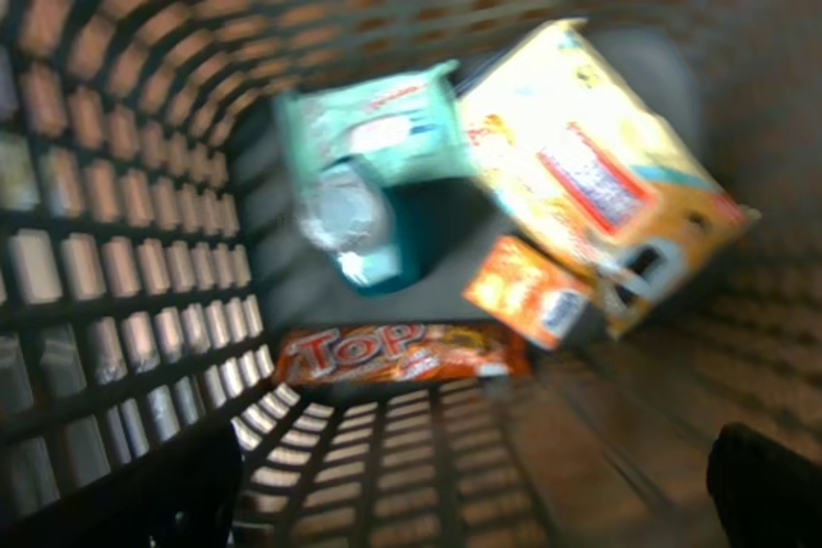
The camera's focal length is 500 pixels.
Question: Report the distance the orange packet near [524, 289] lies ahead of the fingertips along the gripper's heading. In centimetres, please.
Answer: The orange packet near [524, 289] is 23.7 centimetres ahead.

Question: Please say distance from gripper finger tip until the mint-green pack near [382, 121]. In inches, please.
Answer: roughly 11.3 inches

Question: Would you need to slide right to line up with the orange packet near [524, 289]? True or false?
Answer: True

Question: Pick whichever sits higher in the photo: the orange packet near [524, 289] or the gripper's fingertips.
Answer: The orange packet near [524, 289] is higher in the photo.

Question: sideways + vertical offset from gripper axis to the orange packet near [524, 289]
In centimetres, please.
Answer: The gripper should go 3.7 centimetres right and 9.1 centimetres down.

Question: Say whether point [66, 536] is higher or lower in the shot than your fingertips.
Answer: In the shot, point [66, 536] appears lower than the fingertips.

